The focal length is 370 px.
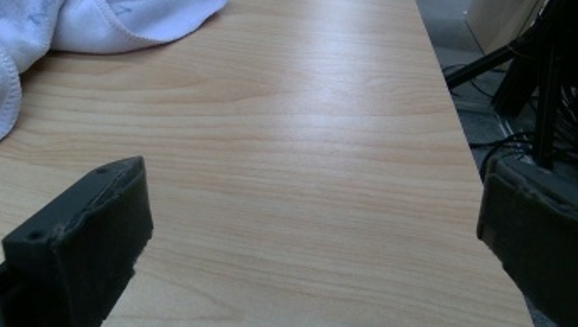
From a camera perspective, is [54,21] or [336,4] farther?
[336,4]

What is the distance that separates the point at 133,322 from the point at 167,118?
0.343 feet

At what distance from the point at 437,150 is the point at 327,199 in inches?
2.79

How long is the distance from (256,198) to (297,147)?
1.50 inches

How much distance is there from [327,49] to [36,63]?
0.186 meters

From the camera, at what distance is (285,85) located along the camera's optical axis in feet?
0.729

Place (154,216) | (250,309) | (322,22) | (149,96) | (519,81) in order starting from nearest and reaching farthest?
(250,309) → (154,216) → (149,96) → (322,22) → (519,81)

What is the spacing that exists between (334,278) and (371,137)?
8.5cm

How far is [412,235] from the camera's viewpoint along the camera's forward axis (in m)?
0.153

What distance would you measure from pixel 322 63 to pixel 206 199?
134mm

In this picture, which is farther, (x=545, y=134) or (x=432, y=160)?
(x=545, y=134)

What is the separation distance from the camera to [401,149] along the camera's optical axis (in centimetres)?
19.0

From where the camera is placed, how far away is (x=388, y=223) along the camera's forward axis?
156mm

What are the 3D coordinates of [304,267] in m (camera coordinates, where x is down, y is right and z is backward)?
(0.039, 0.006, -0.139)

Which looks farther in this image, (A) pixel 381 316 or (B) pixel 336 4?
(B) pixel 336 4

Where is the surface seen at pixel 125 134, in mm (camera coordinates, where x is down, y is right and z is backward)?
(-15, -81, -180)

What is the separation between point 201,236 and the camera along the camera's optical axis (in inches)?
5.66

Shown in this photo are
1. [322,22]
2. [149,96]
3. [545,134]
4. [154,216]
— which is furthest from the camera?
[545,134]

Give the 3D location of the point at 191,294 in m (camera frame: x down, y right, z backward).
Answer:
(0.045, -0.034, -0.128)

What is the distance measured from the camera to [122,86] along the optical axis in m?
0.206

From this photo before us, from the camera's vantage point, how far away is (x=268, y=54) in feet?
0.807

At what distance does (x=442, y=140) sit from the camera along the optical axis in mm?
198

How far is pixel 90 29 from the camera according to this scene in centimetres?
21.3
